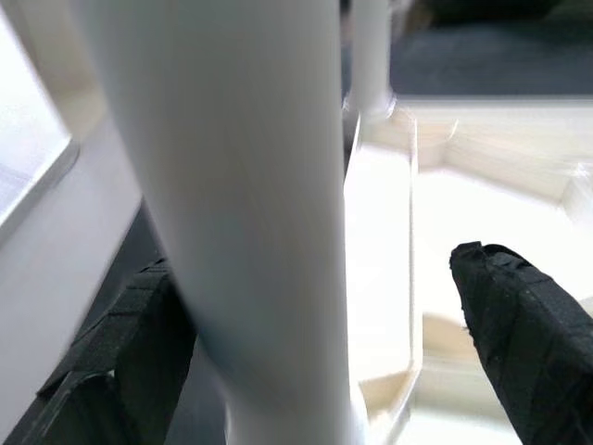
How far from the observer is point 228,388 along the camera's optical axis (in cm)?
8.7

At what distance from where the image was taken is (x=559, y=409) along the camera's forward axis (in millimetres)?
64

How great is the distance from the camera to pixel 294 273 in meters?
0.07

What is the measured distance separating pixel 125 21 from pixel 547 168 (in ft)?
1.06

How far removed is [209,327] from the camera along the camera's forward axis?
0.250ft

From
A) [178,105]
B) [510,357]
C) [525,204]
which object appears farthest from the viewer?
[525,204]

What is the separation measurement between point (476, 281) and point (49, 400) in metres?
0.09

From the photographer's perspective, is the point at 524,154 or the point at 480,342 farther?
the point at 524,154

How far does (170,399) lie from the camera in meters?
0.07

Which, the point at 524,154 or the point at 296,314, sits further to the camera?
the point at 524,154

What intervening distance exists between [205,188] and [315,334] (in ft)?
0.13

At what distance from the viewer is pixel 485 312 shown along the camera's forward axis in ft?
0.28

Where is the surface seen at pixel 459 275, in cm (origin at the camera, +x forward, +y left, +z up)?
(9.5, -4.1, -1.4)

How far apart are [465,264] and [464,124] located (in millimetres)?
260

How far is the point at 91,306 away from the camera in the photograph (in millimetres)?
211

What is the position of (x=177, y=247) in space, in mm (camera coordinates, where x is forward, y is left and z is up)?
(67, 21, -5)

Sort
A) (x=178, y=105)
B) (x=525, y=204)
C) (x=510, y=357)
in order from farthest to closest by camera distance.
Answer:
(x=525, y=204), (x=510, y=357), (x=178, y=105)

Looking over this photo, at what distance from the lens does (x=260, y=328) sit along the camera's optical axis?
0.236 feet

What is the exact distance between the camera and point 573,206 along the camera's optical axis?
271 mm

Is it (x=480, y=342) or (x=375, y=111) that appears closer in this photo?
(x=480, y=342)

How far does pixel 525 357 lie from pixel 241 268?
57 mm

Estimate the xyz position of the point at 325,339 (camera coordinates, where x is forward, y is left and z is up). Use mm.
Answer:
(82, -6, -26)
